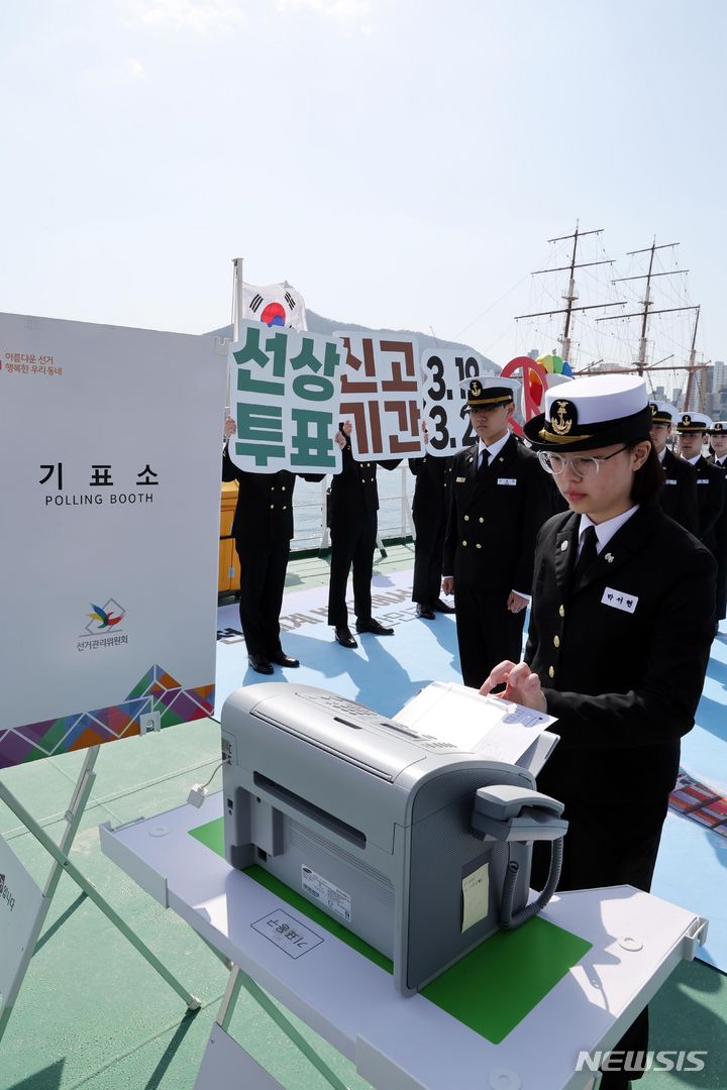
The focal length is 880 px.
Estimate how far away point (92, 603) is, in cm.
196.3
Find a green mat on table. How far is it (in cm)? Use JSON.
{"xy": [468, 981], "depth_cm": 120.1}
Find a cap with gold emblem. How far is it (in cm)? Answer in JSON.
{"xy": [592, 414], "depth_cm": 160.9}
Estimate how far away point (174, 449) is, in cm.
203.1
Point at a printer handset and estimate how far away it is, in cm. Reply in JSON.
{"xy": [520, 828], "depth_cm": 116.4}
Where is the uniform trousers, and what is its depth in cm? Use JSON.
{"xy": [606, 866], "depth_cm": 175.3}
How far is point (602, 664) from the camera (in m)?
1.725
